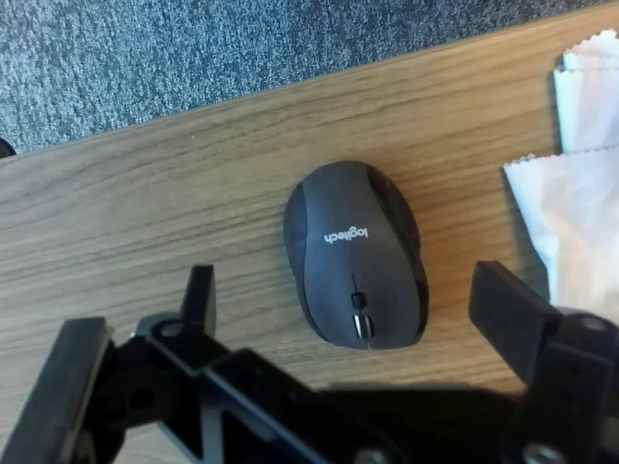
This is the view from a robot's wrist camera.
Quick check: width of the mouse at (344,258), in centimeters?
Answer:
6.2 centimeters
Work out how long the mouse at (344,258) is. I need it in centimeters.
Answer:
9.9 centimeters
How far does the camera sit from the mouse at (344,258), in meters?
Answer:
0.223 meters
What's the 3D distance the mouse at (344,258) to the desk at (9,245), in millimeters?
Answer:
213 millimeters
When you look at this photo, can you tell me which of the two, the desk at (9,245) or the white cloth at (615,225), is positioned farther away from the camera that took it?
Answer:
the desk
